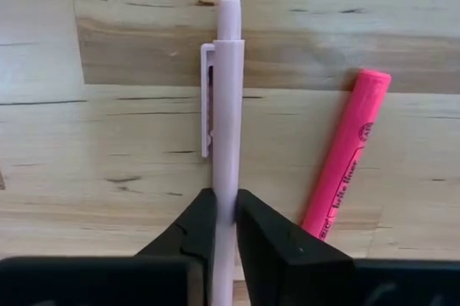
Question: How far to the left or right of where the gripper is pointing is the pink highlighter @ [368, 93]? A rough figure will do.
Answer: 43 millimetres right

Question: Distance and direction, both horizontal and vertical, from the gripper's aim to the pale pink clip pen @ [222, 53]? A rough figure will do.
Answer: 5 millimetres left, then 56 millimetres up

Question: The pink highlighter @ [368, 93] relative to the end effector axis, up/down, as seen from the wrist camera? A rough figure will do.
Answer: 44 millimetres up

